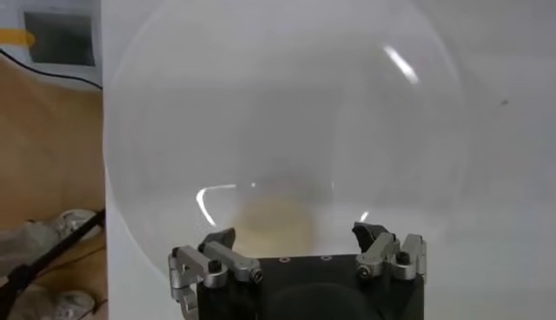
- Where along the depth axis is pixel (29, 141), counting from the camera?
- Approximately 103.7cm
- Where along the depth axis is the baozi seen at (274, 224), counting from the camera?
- Approximately 27.7cm
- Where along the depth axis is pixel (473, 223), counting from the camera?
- Approximately 28.3cm
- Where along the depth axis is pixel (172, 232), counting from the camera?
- Approximately 27.8cm
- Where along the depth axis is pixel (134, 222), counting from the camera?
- Approximately 27.6cm
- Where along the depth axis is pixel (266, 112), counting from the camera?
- Approximately 26.8cm
